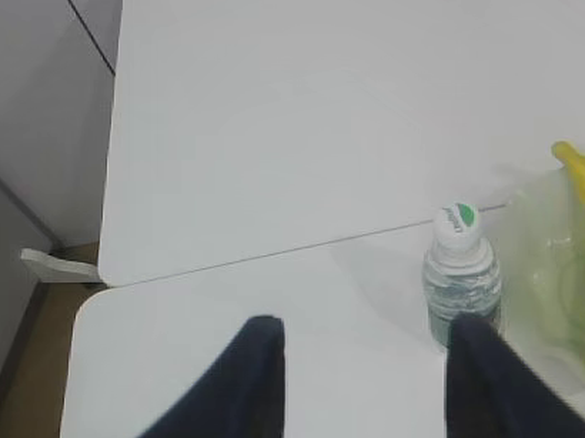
lateral move to align with the bottle (m; use signs: + is right):
+0.07
jaw tips to the bottle forward along the gripper's axis (m):
0.35
